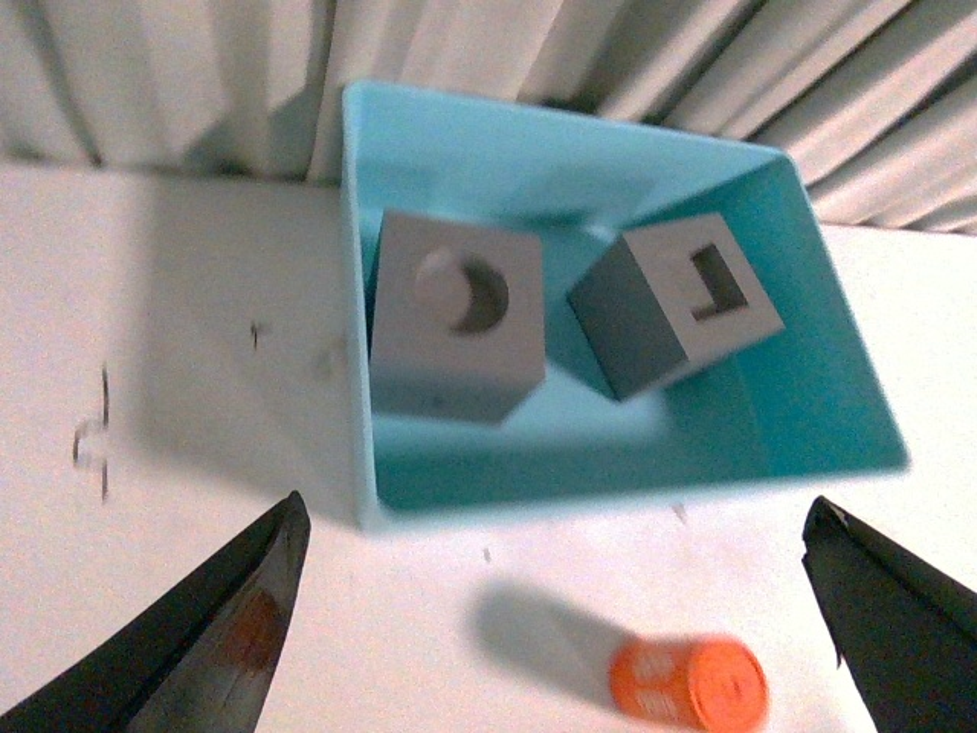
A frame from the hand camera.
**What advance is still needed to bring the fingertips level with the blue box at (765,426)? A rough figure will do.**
27 cm.

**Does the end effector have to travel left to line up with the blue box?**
No.

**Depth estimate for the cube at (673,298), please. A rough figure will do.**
34 cm.

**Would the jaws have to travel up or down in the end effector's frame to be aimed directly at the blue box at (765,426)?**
Down.

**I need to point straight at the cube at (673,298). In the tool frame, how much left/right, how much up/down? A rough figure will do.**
10 cm to the right and 6 cm down.

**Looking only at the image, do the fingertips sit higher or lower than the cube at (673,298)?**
Lower.

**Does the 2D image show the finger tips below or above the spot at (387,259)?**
Below.

